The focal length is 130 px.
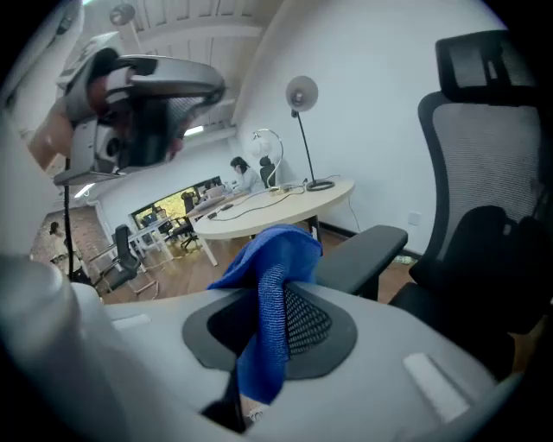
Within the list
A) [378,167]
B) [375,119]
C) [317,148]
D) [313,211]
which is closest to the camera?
[313,211]

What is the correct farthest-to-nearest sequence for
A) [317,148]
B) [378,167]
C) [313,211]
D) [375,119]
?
[317,148]
[378,167]
[375,119]
[313,211]

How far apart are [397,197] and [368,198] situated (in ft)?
0.815

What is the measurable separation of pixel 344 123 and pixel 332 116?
0.134m

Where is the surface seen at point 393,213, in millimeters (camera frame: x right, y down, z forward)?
(848, -40, 770)

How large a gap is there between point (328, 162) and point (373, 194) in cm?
50.9

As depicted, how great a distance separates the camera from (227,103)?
77.82 inches

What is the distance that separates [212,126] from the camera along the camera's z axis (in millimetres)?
2958

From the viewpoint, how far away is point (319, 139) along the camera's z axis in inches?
43.49

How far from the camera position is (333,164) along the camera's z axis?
1.108 meters

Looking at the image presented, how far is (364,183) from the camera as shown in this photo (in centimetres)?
91.8

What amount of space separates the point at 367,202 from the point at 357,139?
508mm

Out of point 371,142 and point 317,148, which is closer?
point 371,142

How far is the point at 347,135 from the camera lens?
2.795 feet

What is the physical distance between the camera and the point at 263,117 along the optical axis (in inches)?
65.88

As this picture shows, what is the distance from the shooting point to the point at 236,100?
6.195 feet

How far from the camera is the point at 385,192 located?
77.5 cm

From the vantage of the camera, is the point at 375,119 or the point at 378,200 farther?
the point at 378,200

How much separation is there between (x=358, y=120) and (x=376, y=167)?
1.209 feet

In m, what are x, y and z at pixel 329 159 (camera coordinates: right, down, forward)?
(0.489, -0.562, 1.117)

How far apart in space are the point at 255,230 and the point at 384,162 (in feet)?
3.090

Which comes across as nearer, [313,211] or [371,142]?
[313,211]

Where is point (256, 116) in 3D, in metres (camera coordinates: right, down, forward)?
(-0.351, -1.686, 1.819)
